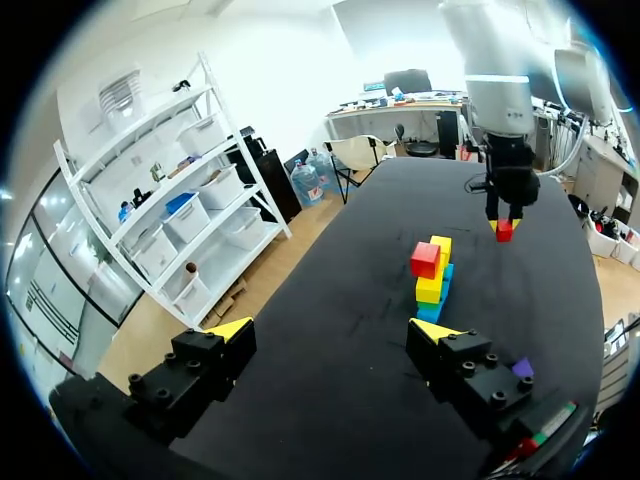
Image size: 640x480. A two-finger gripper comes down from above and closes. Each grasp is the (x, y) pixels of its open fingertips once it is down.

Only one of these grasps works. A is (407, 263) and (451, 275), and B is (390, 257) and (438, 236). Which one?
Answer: A

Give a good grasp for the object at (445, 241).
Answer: [[407, 256], [456, 270]]

